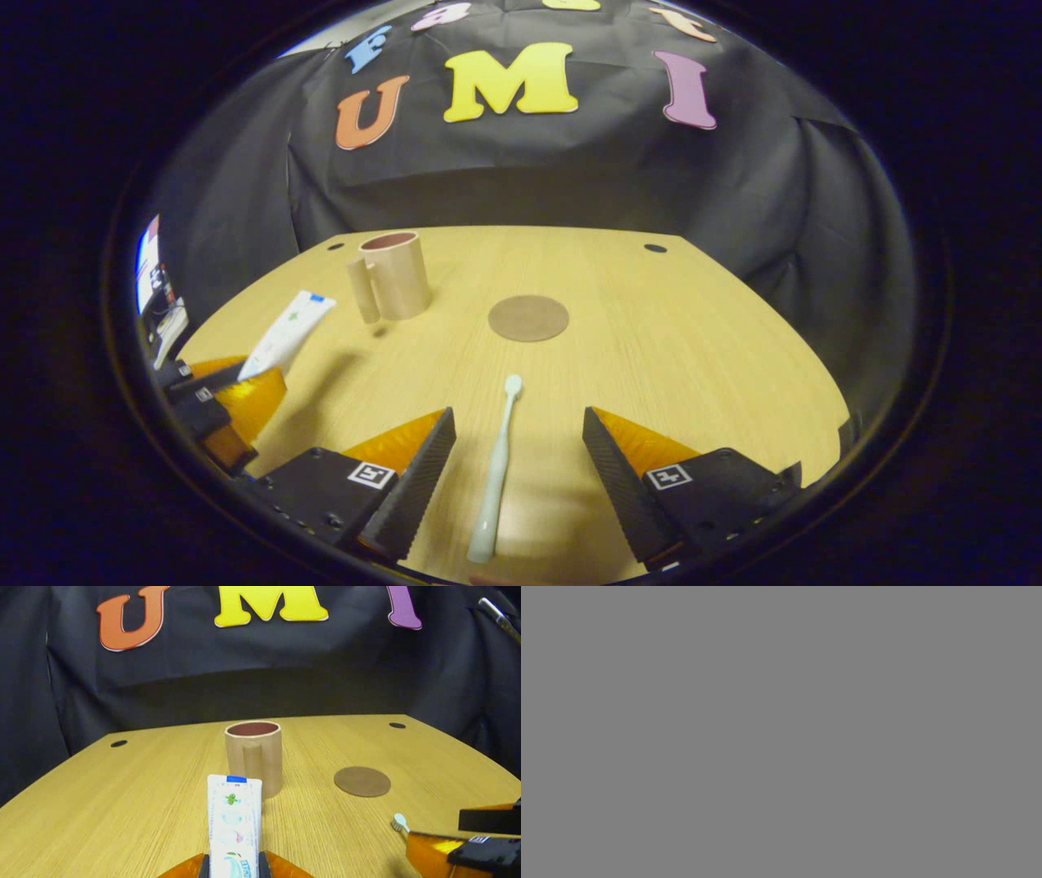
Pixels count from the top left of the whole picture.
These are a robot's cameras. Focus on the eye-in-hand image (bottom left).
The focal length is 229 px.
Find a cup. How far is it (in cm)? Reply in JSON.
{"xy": [254, 749], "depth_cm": 24.1}
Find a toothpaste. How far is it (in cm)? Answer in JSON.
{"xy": [233, 844], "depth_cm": 13.3}
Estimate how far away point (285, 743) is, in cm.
45.0
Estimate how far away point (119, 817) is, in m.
0.271
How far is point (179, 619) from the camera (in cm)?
54.5
